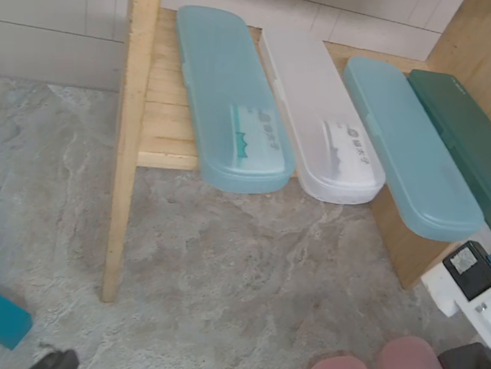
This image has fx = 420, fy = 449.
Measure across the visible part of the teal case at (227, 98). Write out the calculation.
True size ≈ 7.1 cm
Opposite edges: (189, 106), (270, 91)
Size in the image = √((270 - 189)² + (106 - 91)²) = 82 px
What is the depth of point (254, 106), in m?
0.34
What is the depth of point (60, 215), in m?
0.47
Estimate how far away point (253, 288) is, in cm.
48.4
